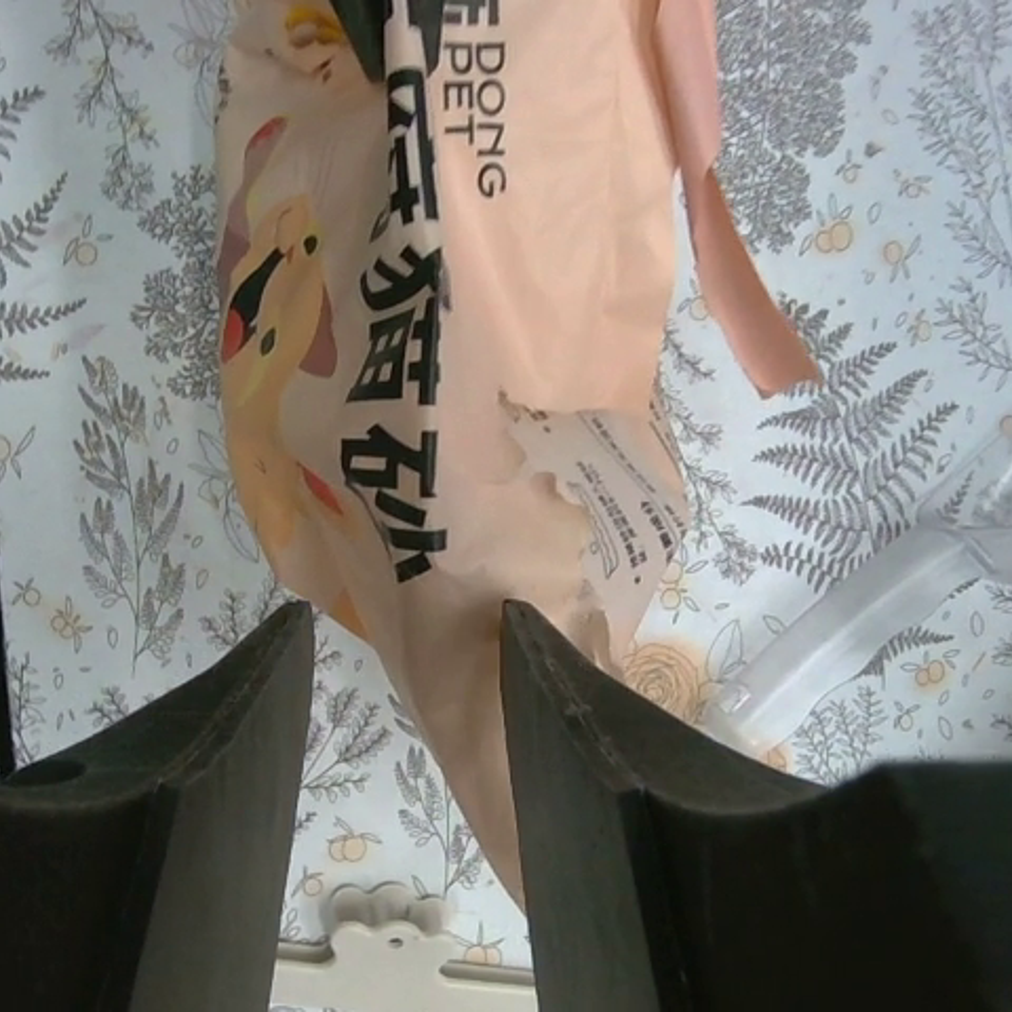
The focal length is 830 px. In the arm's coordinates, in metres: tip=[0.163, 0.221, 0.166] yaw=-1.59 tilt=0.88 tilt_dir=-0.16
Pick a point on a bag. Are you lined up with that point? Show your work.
Bag: pixel (435, 346)
Where the gripper would land if lowered straight down: (406, 621)
Offset right in the image ≈ 0.003 m
Offset up in the image ≈ 0.047 m
Image right, in the arm's axes = (cos(yaw), sin(yaw)) = (cos(-1.59), sin(-1.59)) = (-0.019, -1.000)
Image up, in the arm's axes = (-sin(yaw), cos(yaw)) = (1.000, -0.019)
Move = offset right · image right + offset up · image up = 0.003 · (-0.019, -1.000) + 0.047 · (1.000, -0.019) = (0.047, -0.004) m
New position = tip + move = (0.163, 0.221) + (0.047, -0.004) = (0.210, 0.217) m
Length of the move = √(0.047² + (-0.004)²) = 0.047 m
Lined up (within 0.02 m)? 0.047 ≥ 0.02, so no
